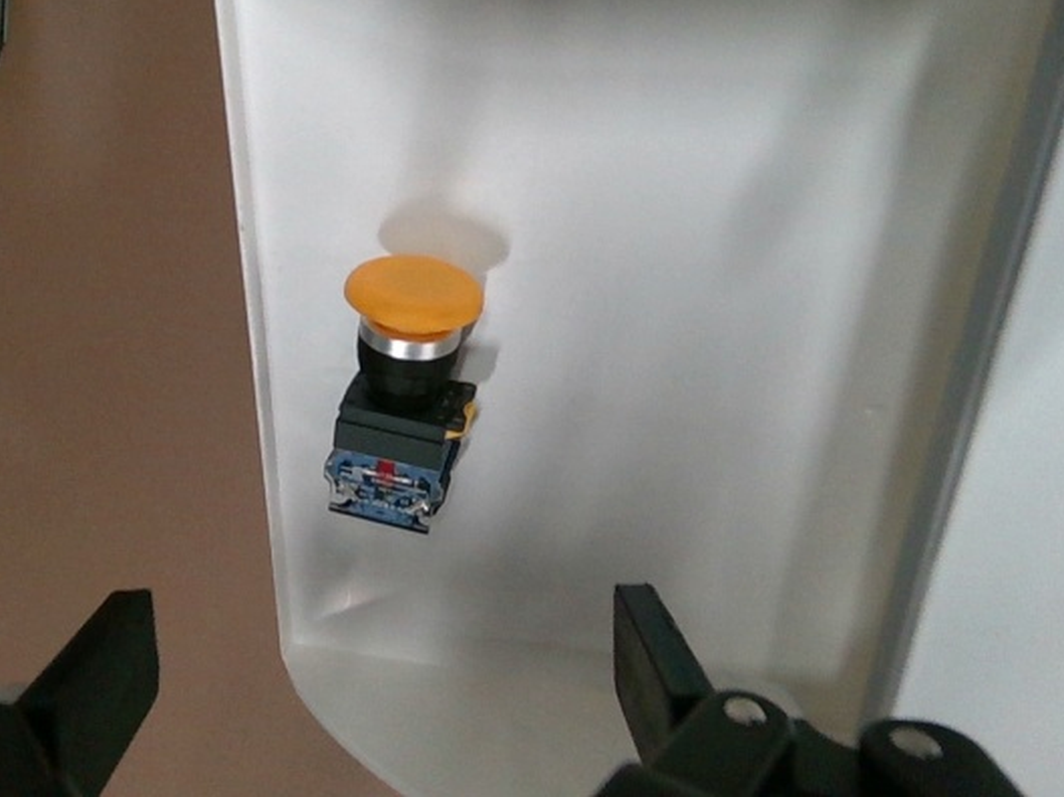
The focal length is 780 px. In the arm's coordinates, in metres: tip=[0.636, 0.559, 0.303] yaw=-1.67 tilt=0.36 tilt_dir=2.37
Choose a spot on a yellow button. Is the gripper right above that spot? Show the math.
Yellow button: pixel (417, 298)
Spot straight below the gripper: (456, 420)
Offset right in the image ≈ -0.011 m
Offset up in the image ≈ 0.038 m
Image right, in the arm's axes = (cos(yaw), sin(yaw)) = (cos(-1.67), sin(-1.67)) = (-0.099, -0.995)
Image up, in the arm's axes = (-sin(yaw), cos(yaw)) = (0.995, -0.099)
Move = offset right × image right + offset up × image up = -0.011 × (-0.099, -0.995) + 0.038 × (0.995, -0.099) = (0.039, 0.007) m
New position = tip + move = (0.636, 0.559) + (0.039, 0.007) = (0.675, 0.566) m
Distance to move = √(0.039² + 0.007²) = 0.040 m
Lined up (within 0.02 m)? 0.040 ≥ 0.02, so no
